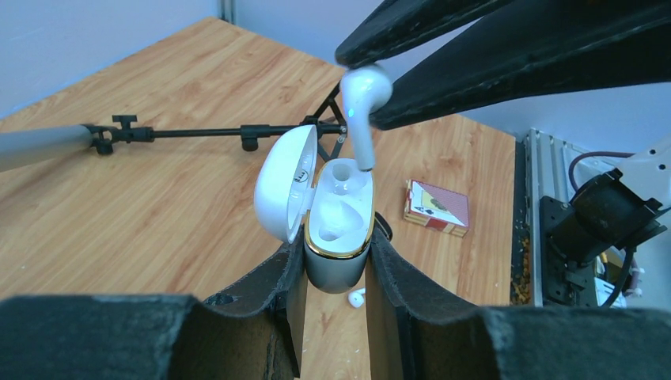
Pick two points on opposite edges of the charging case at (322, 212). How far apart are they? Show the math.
True span ≈ 4.3 cm
Edges: (263, 164), (367, 249)
Span in pixels = √((367 - 263)² + (249 - 164)²) = 134 px
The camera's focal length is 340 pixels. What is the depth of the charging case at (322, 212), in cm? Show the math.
Distance from the camera = focal length · true span / span in pixels = 340 · 4.3 / 134 = 10.9 cm
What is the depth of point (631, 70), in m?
0.074
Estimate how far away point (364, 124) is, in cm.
9.8
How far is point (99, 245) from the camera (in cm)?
36.9
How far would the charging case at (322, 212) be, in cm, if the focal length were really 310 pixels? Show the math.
Distance from the camera = focal length · true span / span in pixels = 310 · 4.3 / 134 = 9.9 cm
